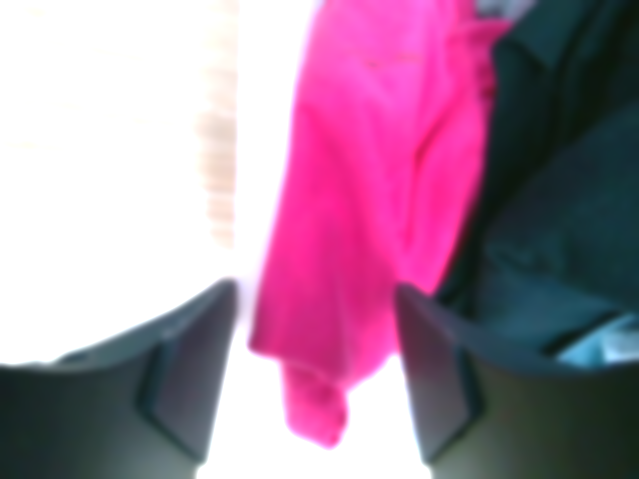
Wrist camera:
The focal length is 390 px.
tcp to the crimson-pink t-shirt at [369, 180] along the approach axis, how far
2.6 cm
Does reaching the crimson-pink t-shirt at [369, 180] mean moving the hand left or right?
right
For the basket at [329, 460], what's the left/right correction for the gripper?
right 0.7 cm
